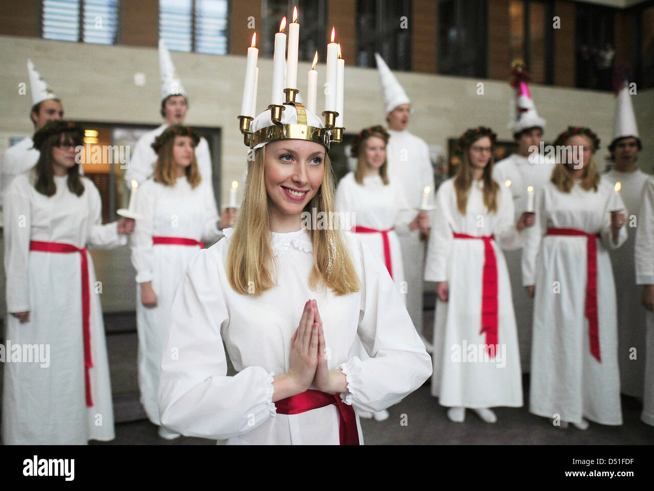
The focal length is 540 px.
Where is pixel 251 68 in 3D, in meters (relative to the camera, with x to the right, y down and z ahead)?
(-0.21, -0.50, 1.51)

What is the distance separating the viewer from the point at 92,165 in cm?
796

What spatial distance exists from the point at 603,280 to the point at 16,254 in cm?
375

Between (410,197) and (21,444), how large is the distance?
12.3 feet

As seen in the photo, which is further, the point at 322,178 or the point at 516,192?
the point at 516,192

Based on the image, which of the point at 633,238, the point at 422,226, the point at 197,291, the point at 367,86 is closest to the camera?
the point at 197,291

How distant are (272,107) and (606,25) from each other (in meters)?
11.2

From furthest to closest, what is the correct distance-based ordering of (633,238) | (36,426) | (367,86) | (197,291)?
(367,86) → (633,238) → (36,426) → (197,291)

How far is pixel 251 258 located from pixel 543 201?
9.69 ft

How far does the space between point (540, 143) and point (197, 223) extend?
3.55 metres

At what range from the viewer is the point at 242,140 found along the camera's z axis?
832 cm

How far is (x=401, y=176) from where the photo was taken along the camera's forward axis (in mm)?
5264

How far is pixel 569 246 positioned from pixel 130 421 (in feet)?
10.9

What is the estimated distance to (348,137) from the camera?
9273 millimetres

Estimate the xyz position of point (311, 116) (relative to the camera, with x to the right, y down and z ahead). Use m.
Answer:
(-0.05, -0.37, 1.55)

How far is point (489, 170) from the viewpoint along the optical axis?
400 cm

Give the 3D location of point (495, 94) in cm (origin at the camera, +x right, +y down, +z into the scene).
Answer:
(303, -269, 958)

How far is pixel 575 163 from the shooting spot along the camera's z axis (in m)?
3.74

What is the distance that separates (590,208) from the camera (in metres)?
3.71

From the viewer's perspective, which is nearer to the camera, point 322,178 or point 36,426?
point 322,178

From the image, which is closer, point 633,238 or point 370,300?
point 370,300

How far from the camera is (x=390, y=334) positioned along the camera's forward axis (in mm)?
1637

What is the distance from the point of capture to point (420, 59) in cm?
921
